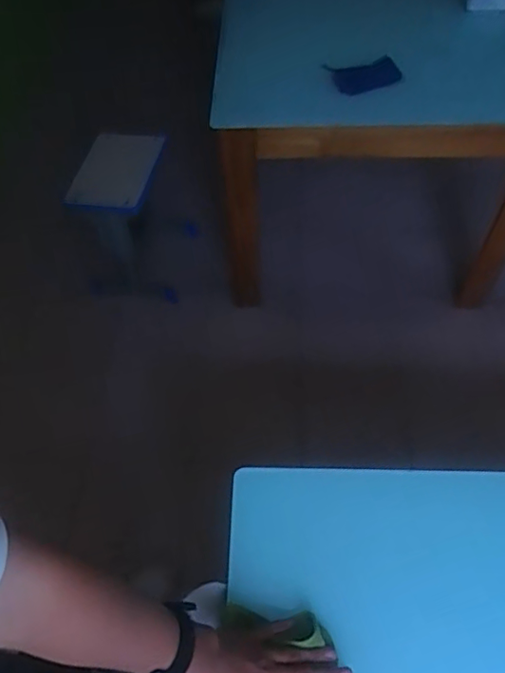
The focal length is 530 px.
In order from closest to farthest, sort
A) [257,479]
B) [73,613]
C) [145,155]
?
[73,613] → [257,479] → [145,155]

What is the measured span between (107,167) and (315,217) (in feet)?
2.17

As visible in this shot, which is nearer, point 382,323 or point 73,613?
point 73,613

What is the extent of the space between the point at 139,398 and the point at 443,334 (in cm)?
103.4

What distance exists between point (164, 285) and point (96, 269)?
0.24 metres

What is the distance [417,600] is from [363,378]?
785mm

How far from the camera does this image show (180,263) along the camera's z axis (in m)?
1.80

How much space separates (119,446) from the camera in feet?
5.72

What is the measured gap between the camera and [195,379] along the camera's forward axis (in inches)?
70.26

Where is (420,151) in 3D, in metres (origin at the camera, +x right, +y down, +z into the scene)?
(0.391, -0.431, 1.229)

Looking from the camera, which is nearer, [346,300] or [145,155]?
[145,155]

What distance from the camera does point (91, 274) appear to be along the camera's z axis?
5.919 ft

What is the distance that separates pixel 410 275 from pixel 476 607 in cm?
113.7

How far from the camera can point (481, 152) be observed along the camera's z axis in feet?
3.99

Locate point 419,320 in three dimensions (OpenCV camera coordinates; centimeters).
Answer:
(55.6, -5.2, 176.9)

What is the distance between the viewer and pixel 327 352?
5.816 feet

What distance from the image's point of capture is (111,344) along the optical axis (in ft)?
5.92

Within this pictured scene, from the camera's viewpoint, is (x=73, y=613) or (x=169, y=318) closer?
(x=73, y=613)

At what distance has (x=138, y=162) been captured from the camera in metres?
1.54

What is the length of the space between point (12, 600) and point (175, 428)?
4.698 feet

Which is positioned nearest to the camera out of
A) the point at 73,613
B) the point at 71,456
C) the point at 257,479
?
the point at 73,613

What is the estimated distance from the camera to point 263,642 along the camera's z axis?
1.933 feet

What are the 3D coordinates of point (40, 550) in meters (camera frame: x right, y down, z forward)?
(-0.143, 0.144, 0.356)
